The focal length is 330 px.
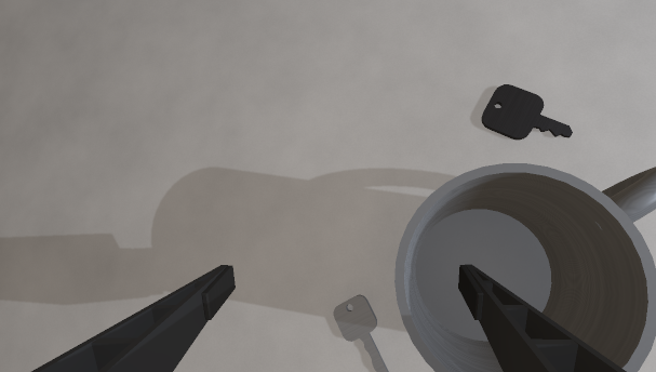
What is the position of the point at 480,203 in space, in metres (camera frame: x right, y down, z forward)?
(0.076, 0.009, 0.151)

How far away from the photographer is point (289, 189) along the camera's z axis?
0.683 feet

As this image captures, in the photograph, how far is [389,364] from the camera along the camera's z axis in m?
0.17

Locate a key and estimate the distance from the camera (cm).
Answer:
(361, 330), 17.1 cm

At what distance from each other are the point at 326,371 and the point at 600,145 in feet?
0.62

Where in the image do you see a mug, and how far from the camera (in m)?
(535, 258), 0.152 m

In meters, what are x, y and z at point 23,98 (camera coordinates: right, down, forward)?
(-0.246, -0.069, 0.302)

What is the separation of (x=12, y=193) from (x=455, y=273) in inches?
13.05

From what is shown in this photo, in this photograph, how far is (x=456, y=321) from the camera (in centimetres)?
15.7

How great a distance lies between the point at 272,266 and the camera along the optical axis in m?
0.20

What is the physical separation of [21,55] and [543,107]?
0.41 m

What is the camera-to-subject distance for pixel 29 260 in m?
0.26

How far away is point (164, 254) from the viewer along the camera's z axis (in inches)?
8.88

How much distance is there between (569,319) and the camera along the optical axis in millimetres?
118

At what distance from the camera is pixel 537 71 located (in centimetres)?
17.6
